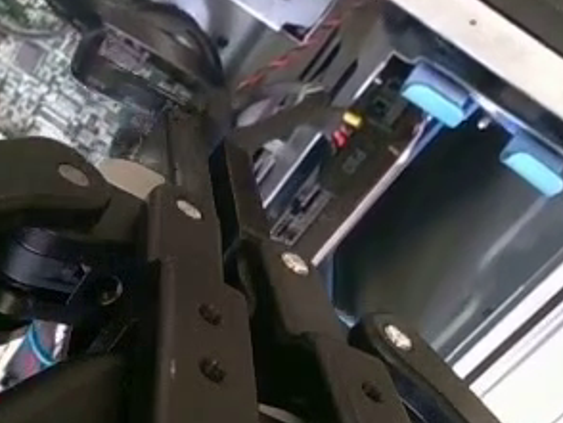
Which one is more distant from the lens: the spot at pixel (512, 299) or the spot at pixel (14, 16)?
spot at pixel (14, 16)
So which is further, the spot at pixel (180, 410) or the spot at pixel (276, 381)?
spot at pixel (276, 381)
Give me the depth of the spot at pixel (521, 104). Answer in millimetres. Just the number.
199
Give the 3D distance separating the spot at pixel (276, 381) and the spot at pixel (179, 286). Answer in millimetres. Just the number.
22
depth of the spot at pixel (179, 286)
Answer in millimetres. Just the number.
95
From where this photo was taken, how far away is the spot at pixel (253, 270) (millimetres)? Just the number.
124
